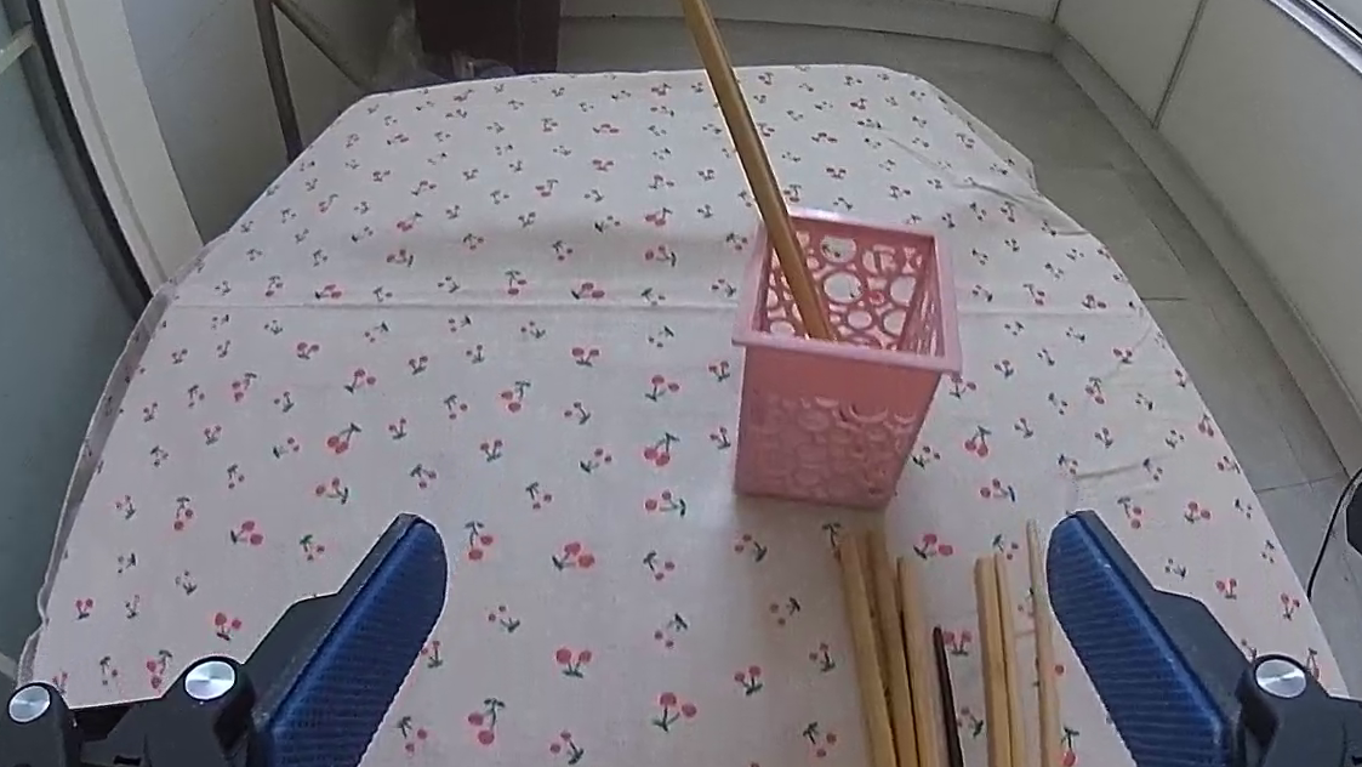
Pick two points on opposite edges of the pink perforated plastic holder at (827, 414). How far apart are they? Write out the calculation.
Physical size ≈ 11.6 cm
Opposite edges: (827, 502), (863, 222)
Size in pixels = √((863 − 827)² + (502 − 222)²) = 282 px
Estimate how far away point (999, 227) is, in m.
0.467
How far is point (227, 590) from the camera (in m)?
0.244
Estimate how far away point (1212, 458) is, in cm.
34.9
